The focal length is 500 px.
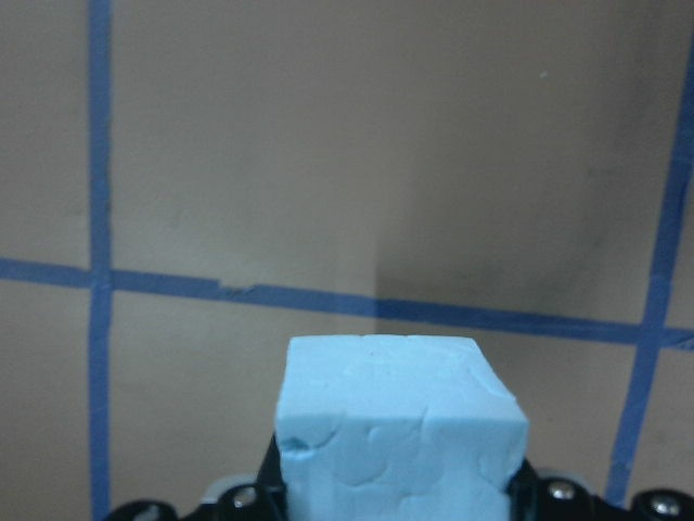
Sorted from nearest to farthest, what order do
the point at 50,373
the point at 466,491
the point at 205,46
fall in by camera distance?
the point at 466,491, the point at 205,46, the point at 50,373

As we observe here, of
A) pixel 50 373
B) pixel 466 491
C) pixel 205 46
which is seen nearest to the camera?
pixel 466 491

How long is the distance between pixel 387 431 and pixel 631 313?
0.501 ft

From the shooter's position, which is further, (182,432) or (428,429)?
(182,432)

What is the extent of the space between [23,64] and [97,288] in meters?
0.099

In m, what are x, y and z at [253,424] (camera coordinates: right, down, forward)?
(-0.045, 0.077, 0.236)

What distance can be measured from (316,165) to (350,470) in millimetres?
132

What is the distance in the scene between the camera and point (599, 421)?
0.227 meters

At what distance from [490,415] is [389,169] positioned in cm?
12.1

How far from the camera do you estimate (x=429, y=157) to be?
21.0cm

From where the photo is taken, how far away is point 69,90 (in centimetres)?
21.2

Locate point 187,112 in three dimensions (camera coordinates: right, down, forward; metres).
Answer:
(-0.068, -0.062, 0.211)

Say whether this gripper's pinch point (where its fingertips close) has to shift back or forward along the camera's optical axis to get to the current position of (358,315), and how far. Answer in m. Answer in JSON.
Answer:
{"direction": "forward", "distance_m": 0.063}

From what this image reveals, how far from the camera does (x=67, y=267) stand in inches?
8.93

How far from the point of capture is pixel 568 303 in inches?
8.56

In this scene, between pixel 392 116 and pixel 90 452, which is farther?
pixel 90 452

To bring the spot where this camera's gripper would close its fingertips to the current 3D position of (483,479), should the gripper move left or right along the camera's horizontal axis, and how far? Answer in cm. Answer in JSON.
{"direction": "right", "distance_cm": 1.9}

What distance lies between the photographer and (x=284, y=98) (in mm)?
208

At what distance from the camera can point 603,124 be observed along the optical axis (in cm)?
20.3

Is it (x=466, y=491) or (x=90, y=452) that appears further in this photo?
(x=90, y=452)

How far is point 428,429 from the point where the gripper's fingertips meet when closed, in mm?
49

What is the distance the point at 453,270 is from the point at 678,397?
116 mm

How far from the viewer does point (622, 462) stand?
23.0 cm

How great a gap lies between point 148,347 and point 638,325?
218 millimetres

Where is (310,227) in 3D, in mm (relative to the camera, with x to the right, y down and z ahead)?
(-17, -14, 218)

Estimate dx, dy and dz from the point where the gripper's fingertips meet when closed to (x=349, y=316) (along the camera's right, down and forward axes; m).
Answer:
(-0.012, -0.033, 0.064)

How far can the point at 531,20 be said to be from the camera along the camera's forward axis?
7.78 inches
